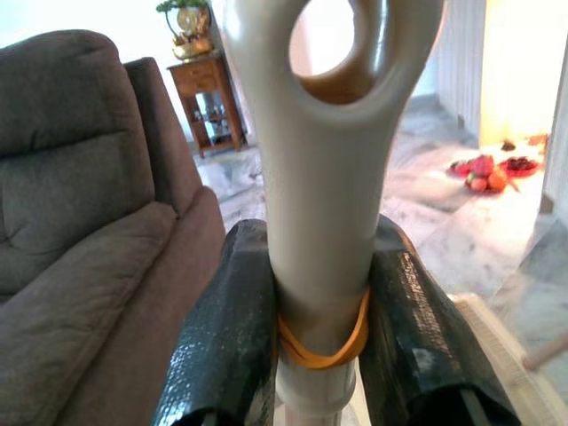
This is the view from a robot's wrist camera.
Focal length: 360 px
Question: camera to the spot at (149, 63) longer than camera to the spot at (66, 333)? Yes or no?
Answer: yes

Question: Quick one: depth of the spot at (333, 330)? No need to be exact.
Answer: 3 inches

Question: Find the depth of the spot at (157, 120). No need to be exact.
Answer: 36 inches

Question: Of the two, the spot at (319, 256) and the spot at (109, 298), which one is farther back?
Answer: the spot at (109, 298)

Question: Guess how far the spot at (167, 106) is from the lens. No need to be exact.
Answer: 37 inches

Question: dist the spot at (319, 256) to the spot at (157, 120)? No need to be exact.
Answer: 37 inches

